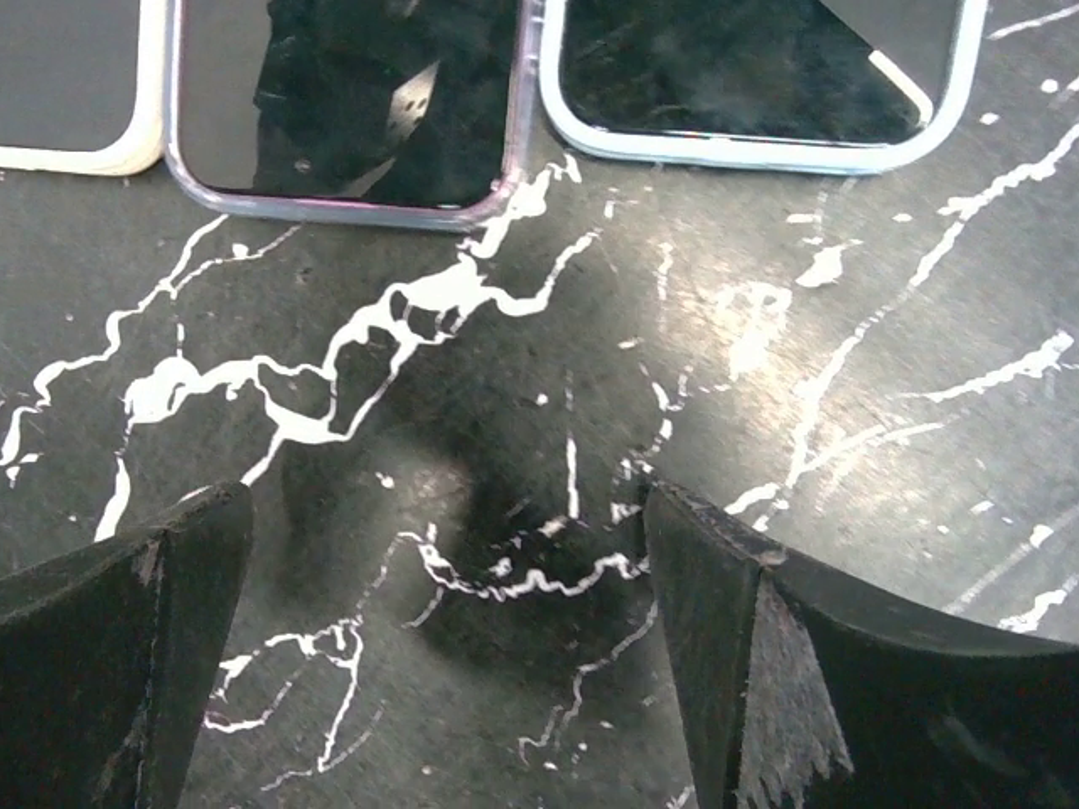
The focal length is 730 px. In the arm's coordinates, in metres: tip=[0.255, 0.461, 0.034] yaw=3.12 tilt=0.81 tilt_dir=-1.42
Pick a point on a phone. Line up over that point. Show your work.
Phone: at (788, 85)
Where the gripper would land: (458, 486)
Error right in the image ≈ 0.064 m
Error up in the image ≈ 0.078 m
Image right, in the arm's axes = (cos(yaw), sin(yaw)) = (cos(3.12), sin(3.12)) = (-1.000, 0.022)
Image up, in the arm's axes = (-sin(yaw), cos(yaw)) = (-0.022, -1.000)
Move = error right · image right + error up · image up = 0.064 · (-1.000, 0.022) + 0.078 · (-0.022, -1.000) = (-0.066, -0.077) m
New position = tip + move = (0.255, 0.461) + (-0.066, -0.077) = (0.189, 0.384) m
Distance to move = √((-0.066)² + (-0.077)²) = 0.101 m
Lined up to begin with (within 0.02 m)? 0.101 ≥ 0.02, so no
